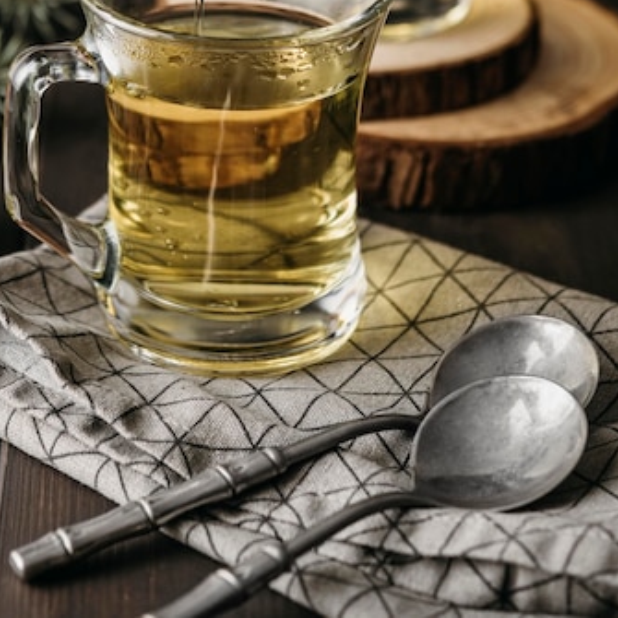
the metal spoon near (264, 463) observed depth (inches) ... 24
